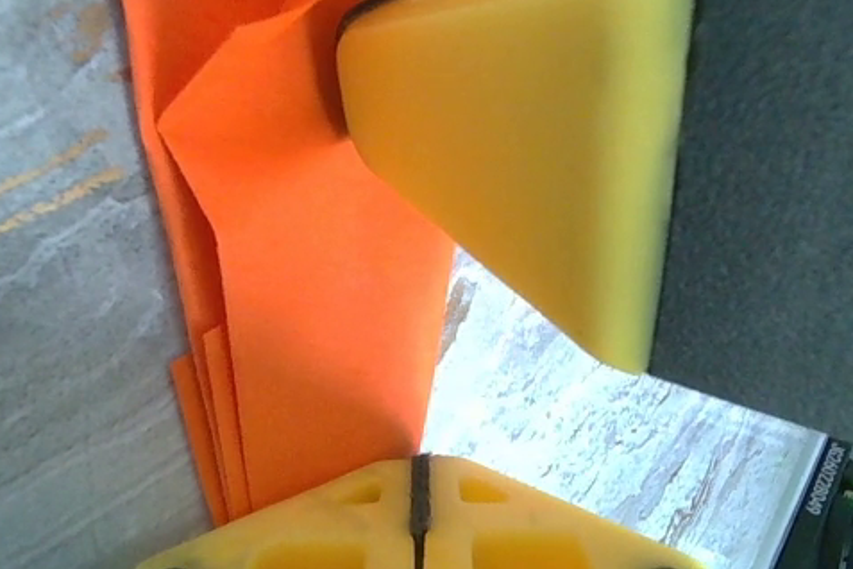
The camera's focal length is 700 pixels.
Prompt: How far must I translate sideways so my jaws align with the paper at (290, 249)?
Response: Left: 1.4 cm.

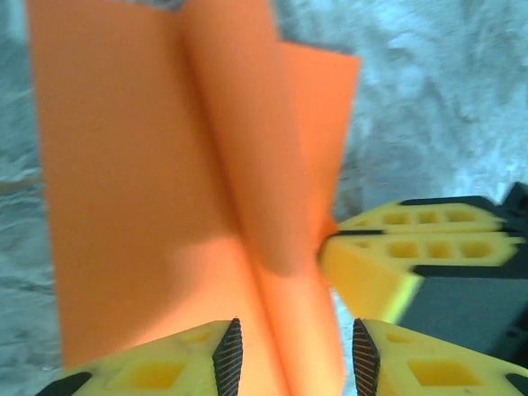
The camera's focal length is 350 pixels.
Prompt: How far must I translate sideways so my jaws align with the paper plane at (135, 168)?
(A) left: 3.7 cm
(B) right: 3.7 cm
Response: A

